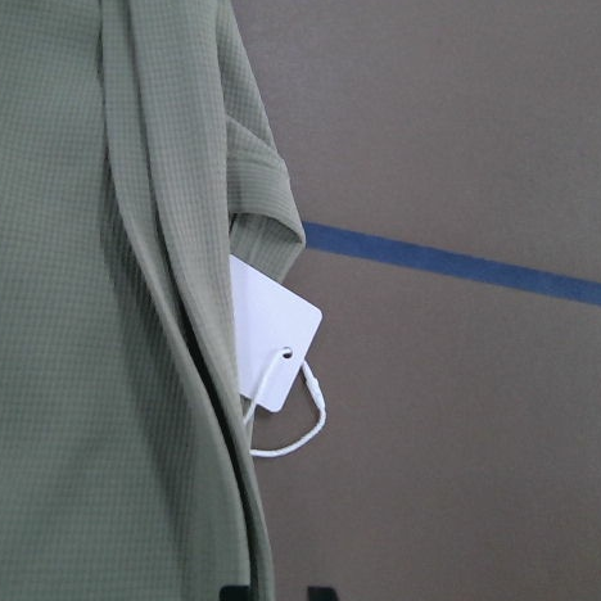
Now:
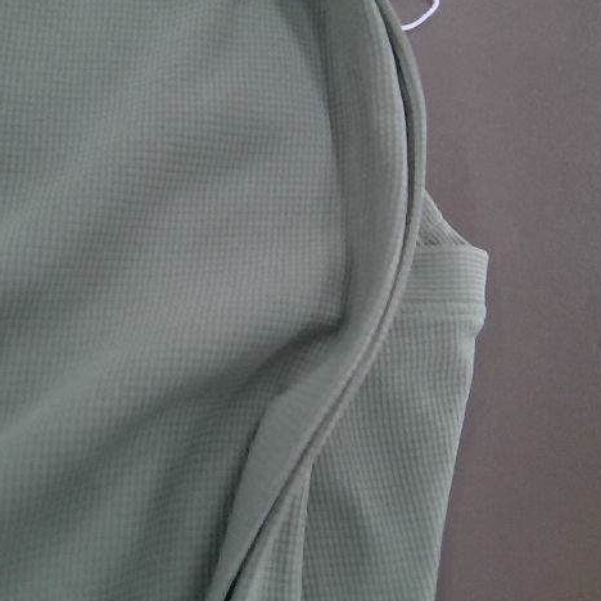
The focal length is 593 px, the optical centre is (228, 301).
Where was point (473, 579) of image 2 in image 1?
out of view
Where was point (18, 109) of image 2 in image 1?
out of view
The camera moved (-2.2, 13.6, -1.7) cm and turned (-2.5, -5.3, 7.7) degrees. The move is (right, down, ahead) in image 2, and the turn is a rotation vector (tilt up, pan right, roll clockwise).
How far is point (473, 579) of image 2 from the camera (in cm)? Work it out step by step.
Match in image 1: out of view, so can't triangulate
Estimated depth ≈ 17.9 cm
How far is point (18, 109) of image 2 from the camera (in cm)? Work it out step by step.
Match in image 1: out of view, so can't triangulate
Estimated depth ≈ 17.9 cm
